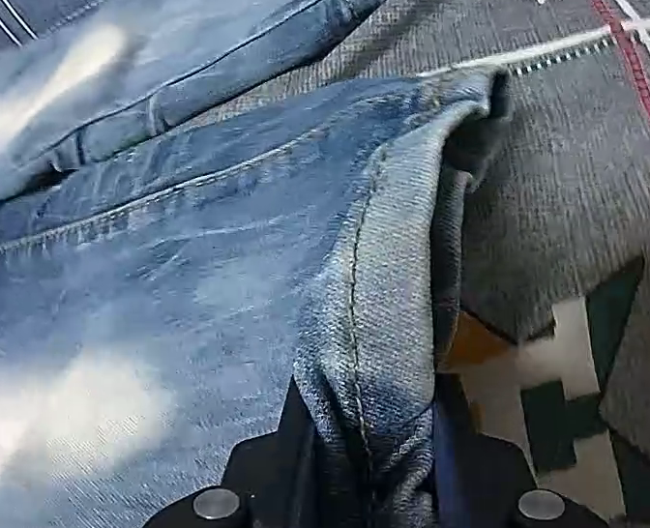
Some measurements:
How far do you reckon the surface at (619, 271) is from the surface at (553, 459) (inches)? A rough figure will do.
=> about 3 inches
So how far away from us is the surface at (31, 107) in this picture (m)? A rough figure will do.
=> about 0.31 metres
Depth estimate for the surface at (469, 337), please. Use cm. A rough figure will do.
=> about 20 centimetres
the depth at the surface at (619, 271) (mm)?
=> about 196 millimetres
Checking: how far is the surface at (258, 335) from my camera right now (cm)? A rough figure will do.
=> about 18 centimetres
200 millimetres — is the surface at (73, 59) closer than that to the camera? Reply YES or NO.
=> NO
